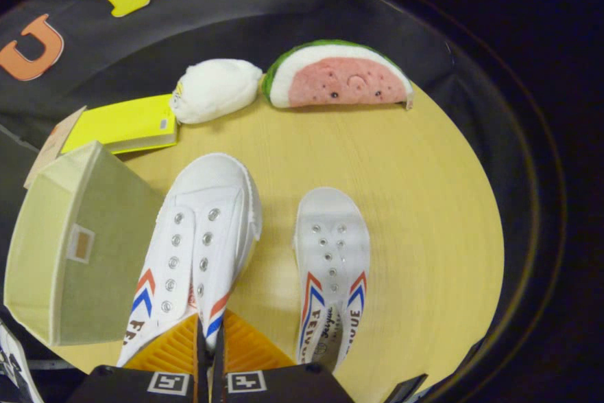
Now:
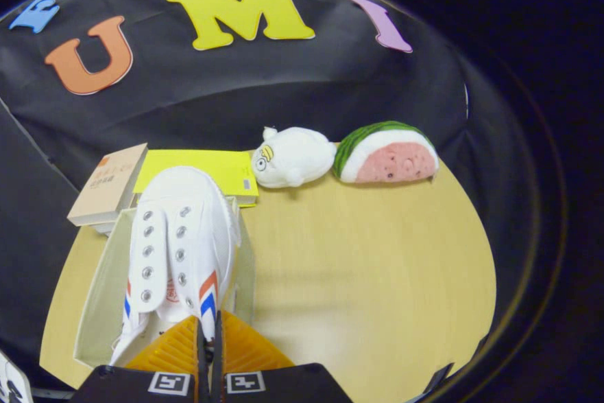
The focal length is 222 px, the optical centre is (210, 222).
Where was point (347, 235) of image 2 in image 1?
[272, 166]
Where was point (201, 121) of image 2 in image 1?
[138, 74]
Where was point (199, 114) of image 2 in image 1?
[134, 69]
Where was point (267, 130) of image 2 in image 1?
[189, 68]
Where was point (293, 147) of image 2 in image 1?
[207, 78]
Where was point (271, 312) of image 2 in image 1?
hidden
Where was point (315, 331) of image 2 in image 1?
hidden
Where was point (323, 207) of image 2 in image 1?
[248, 138]
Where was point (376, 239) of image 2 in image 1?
[313, 171]
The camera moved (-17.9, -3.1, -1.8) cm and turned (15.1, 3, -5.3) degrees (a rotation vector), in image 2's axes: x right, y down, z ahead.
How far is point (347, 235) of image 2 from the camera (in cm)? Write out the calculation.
In image 1: (272, 166)
Lens distortion: too large to triangulate
Estimated depth ≈ 36.9 cm
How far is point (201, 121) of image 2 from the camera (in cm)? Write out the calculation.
In image 1: (138, 74)
Lens distortion: too large to triangulate
Estimated depth ≈ 63.1 cm
